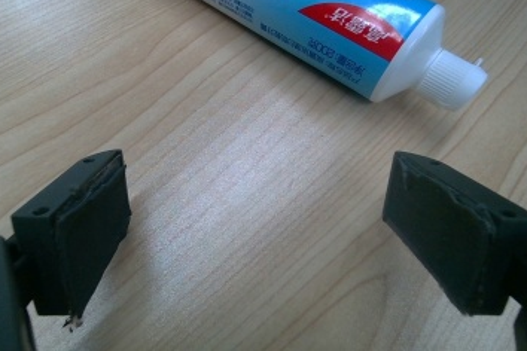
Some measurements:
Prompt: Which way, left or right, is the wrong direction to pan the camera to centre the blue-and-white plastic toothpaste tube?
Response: Left

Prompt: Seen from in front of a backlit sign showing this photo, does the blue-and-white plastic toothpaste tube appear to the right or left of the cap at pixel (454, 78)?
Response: Left

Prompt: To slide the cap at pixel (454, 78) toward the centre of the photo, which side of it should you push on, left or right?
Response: Right

